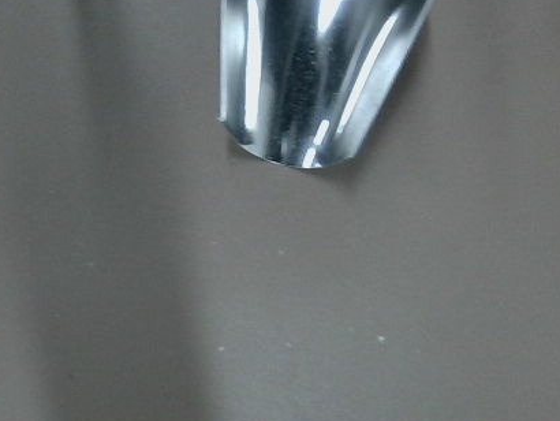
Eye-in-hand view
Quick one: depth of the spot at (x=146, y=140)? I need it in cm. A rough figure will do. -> Around 33 centimetres
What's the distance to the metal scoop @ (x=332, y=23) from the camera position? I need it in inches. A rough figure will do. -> Around 13 inches
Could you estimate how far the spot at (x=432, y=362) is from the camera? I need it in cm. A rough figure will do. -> Around 34 centimetres
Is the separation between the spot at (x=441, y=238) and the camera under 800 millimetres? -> Yes
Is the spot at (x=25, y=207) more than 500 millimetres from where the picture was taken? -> No
